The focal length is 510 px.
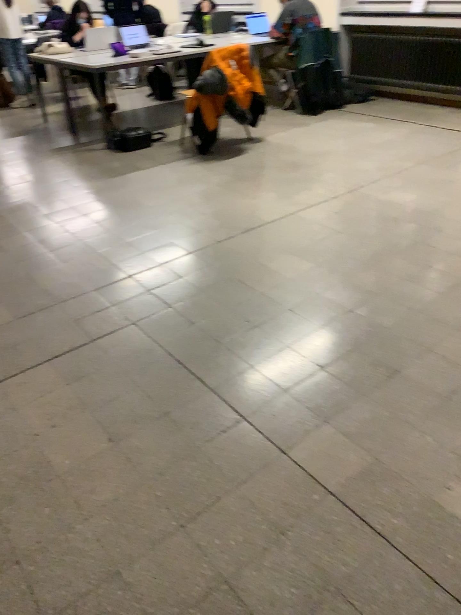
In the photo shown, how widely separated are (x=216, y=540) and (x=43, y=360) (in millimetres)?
1111

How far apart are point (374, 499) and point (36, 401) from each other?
1.24 meters

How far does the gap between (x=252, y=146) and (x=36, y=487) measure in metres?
3.78

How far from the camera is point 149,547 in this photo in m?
1.39

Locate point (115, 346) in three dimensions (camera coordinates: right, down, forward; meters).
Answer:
(-0.49, 0.19, 2.18)

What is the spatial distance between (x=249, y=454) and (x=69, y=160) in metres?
3.73

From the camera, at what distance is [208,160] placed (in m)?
4.37

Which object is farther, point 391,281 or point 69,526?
point 391,281

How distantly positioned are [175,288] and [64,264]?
2.37 ft

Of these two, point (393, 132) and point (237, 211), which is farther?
point (393, 132)

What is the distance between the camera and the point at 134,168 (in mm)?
4301

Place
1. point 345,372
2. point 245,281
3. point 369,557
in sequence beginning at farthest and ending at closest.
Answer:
point 245,281, point 345,372, point 369,557

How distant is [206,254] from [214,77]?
7.29 ft

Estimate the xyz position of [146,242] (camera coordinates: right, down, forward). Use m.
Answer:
(-0.49, -0.35, 3.04)

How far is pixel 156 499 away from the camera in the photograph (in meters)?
1.52

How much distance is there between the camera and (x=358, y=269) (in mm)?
2641

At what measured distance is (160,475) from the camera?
159 cm

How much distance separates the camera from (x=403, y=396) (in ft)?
6.01

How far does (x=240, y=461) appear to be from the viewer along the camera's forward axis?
5.34ft

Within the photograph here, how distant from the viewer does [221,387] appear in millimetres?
1930

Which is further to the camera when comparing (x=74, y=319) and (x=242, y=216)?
(x=242, y=216)

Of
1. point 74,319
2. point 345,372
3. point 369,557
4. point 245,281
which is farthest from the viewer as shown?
point 245,281

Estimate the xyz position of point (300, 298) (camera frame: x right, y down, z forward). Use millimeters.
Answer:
(337, -14, 2434)
